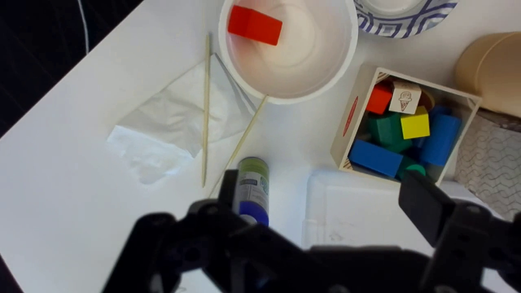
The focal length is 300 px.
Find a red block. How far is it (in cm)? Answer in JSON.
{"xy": [256, 26], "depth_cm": 32.7}
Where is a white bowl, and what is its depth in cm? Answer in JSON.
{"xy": [337, 75], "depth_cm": 34.5}
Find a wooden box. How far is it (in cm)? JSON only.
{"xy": [340, 142], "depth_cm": 39.2}
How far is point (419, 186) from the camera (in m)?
0.14
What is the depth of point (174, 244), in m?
0.10
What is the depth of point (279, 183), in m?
0.45
